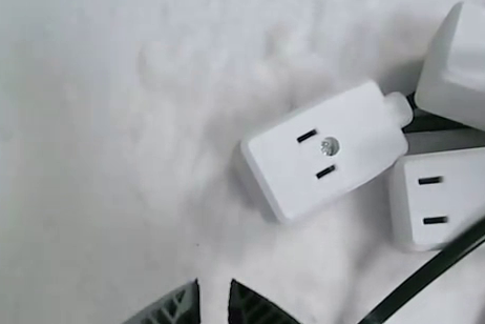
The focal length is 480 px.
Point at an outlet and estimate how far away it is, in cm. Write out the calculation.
Pixel: (327, 163)
Endpoints: (309, 108), (352, 189)
Size in pixels = sqrt((352 - 309)**2 + (189 - 108)**2) = 92 px
True size ~ 2.4 cm
Depth = focal length * true size / size in pixels = 480 * 2.4 / 92 = 12.5 cm
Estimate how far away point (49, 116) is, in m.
0.16
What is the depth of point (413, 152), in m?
0.14
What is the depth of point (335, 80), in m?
0.15
